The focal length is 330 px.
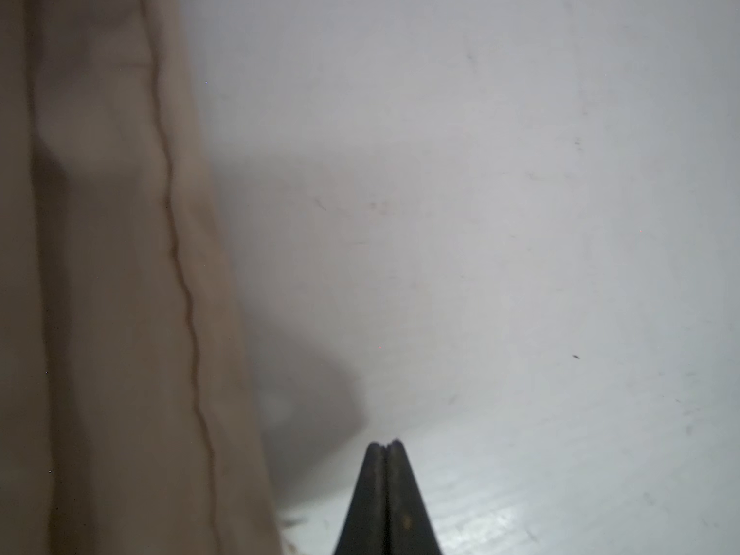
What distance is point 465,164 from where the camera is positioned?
0.394 ft

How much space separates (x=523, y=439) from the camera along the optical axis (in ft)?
0.39

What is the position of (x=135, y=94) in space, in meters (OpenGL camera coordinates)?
(-0.066, 0.048, -0.094)

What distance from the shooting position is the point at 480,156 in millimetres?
121

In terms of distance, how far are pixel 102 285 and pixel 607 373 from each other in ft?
0.57

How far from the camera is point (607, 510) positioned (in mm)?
126

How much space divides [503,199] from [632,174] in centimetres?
6.6

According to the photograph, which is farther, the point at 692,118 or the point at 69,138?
the point at 692,118

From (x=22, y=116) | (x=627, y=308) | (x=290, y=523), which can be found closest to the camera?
(x=22, y=116)

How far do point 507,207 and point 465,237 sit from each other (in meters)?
0.02

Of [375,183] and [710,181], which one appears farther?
[710,181]

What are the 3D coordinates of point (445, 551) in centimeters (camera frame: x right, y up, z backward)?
(2.6, -8.7, -11.3)

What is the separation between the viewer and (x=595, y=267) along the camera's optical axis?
130 millimetres

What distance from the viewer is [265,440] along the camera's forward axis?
10.4cm

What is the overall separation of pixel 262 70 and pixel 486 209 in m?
0.09

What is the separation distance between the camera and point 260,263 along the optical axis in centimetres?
10.5

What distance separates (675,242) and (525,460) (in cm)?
11.2

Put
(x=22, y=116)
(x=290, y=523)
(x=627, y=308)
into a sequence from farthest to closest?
(x=627, y=308) → (x=290, y=523) → (x=22, y=116)

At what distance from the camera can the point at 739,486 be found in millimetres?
141

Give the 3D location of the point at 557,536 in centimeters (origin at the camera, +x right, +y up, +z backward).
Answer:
(7.0, -9.0, -12.1)

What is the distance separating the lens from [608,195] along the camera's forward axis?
0.437ft

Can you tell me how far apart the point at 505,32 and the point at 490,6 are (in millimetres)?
11

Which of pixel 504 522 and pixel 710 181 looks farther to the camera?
pixel 710 181
